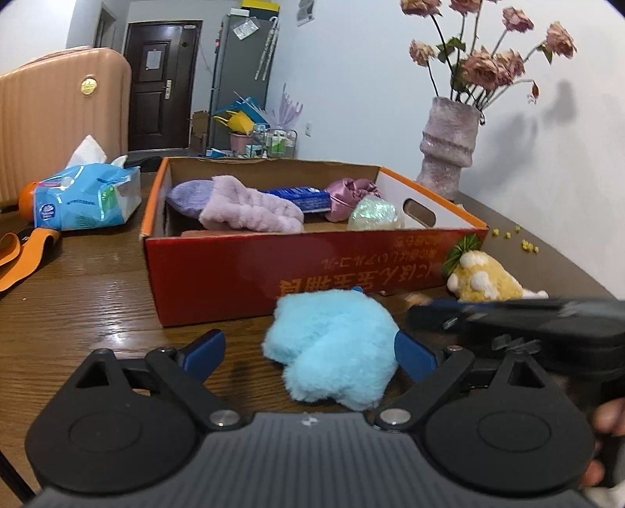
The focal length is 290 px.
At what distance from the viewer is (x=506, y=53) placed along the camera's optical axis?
0.379 m

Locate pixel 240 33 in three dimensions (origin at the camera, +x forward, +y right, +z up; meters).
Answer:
(2.119, -0.679, 2.194)

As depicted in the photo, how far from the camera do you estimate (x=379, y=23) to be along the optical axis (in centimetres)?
99.9

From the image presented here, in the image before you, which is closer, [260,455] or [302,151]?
[260,455]

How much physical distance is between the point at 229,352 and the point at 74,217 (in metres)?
0.249

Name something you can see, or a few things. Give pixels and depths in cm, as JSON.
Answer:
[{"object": "tissue pack", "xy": [82, 197], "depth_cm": 24.8}, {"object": "red box", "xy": [250, 269], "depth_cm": 18.5}, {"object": "blue plush toy", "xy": [332, 348], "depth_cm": 15.6}, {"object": "table", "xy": [98, 305], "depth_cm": 18.4}, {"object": "vase", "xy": [449, 148], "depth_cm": 56.4}]

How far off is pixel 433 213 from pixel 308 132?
5.406 feet

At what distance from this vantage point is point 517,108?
22.04 inches

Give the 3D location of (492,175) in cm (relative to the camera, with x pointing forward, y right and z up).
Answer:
(68.9, 51.3, 24.5)

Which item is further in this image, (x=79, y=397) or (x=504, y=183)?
(x=504, y=183)

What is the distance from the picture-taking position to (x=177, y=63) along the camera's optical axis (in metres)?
3.221

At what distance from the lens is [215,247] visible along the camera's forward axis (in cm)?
16.6

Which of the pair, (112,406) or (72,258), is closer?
(112,406)

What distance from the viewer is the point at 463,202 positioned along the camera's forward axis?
67.2cm

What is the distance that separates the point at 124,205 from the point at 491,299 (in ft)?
1.236

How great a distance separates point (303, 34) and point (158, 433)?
242.8 cm

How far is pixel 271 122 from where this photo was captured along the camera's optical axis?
2436 millimetres

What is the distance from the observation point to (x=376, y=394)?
0.479 feet
